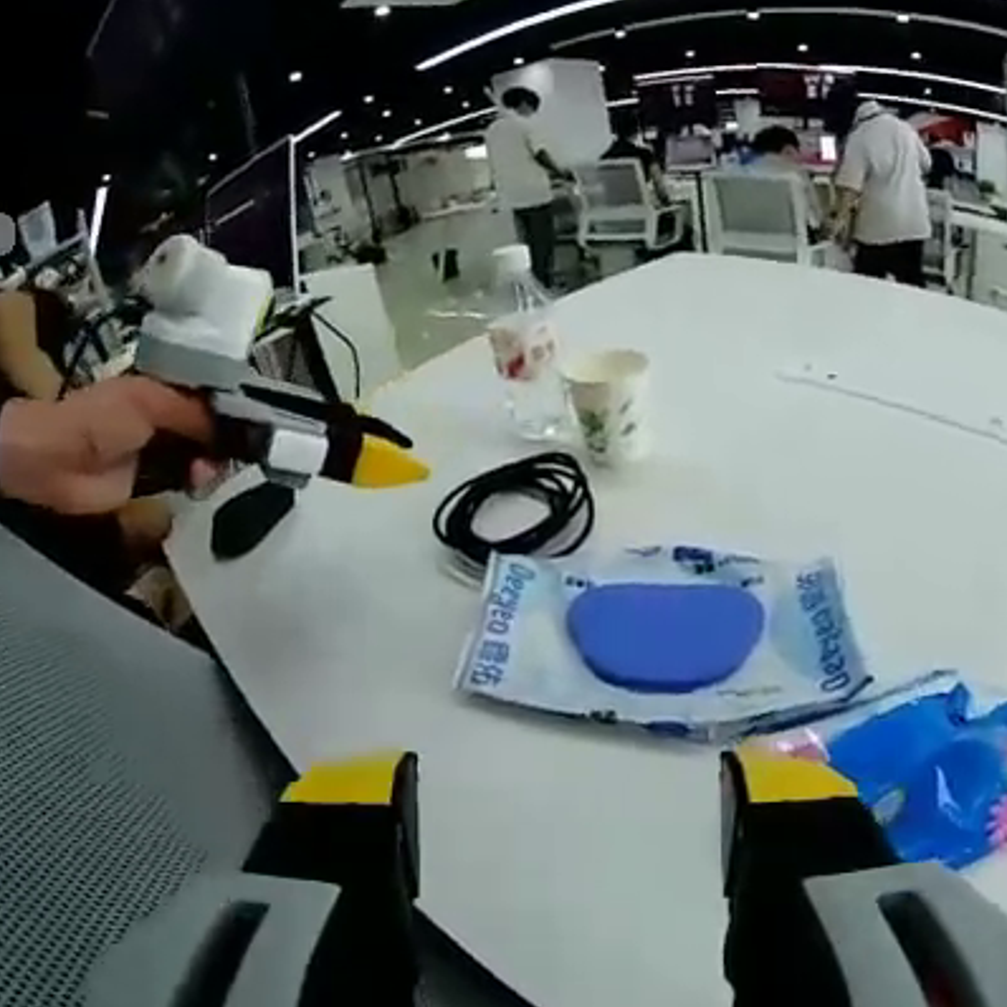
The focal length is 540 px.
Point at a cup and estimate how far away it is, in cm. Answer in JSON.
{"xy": [613, 423], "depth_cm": 40.4}
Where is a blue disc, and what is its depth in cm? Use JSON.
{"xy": [646, 638], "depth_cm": 27.9}
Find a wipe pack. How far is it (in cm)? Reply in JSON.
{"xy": [803, 671], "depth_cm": 24.5}
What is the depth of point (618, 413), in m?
0.398
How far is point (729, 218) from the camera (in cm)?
208.1
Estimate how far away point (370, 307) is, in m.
1.980
